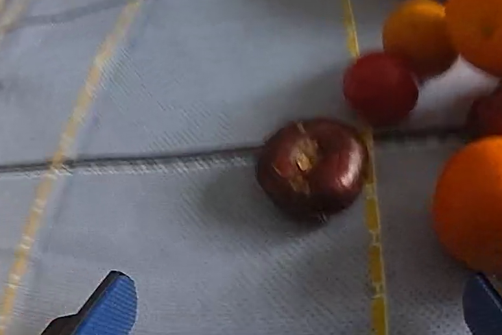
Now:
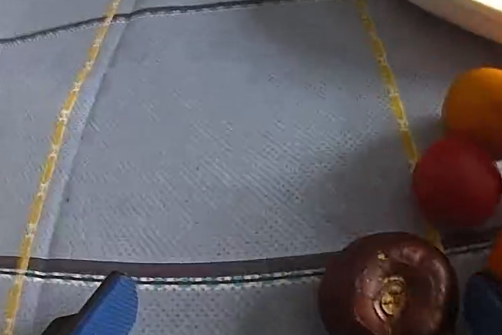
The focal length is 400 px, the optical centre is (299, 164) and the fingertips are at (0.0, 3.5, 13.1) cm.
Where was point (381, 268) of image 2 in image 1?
[301, 138]
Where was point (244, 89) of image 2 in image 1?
[239, 39]
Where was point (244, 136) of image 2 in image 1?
[233, 70]
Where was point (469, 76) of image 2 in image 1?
[401, 8]
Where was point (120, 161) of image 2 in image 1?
[139, 92]
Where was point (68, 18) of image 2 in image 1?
out of view
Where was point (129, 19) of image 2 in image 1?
out of view
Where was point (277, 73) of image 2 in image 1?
[264, 26]
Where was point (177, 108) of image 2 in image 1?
[186, 55]
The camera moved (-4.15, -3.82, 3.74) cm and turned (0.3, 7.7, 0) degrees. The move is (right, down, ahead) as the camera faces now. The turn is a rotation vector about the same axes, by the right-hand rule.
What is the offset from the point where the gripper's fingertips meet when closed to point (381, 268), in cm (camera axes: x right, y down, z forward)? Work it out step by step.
In image 1: (301, 138)
Lens distortion: small
With the camera's turn undone = (301, 138) rotated by (-0.3, -7.7, 0) degrees = (247, 140)
Disparity in x = 247 - 381 = -134 px
Pixels from centre = 247 - 299 = -52 px
Depth = (focal length * move right - pixels from centre * move ahead) / disparity = (400 * (-4.15) - (-52) * 3.74) / (-134) = (-1660 - (-194.48)) / (-134) = -1465.52 / (-134) = 10.9 cm
Right of the camera = (x - centre x) * depth / focal length = (381 - 299) * 10.9 / 400 = 2.2 cm
Down from the camera = (y - centre y) * depth / focal length = (268 - 164) * 10.9 / 400 = 2.8 cm
Offset = (right, down, depth) - fingertips = (2.2, 2.8, 10.9) - (0.0, 3.5, 13.1) = (2.2, -0.7, -2.2) cm
Between the fingers? maybe
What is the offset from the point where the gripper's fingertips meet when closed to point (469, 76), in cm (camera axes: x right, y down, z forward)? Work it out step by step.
In image 1: (401, 8)
Lens distortion: large, but it has little effect on this depth
With the camera's turn undone = (401, 8) rotated by (-0.3, -7.7, 0) degrees = (345, 14)
Disparity in x = 345 - 469 = -124 px
Pixels from centre = 345 - 299 = 46 px
Depth = (focal length * move right - pixels from centre * move ahead) / disparity = (400 * (-4.15) - 46 * 3.74) / (-124) = (-1660 - 172.04) / (-124) = -1832.04 / (-124) = 14.8 cm
Right of the camera ≈ 6.9 cm
Down from the camera ≈ -3.6 cm
Offset = (right, down, depth) - fingertips = (6.9, -3.6, 14.8) - (0.0, 3.5, 13.1) = (6.9, -7.1, 1.7) cm
Between the fingers? no
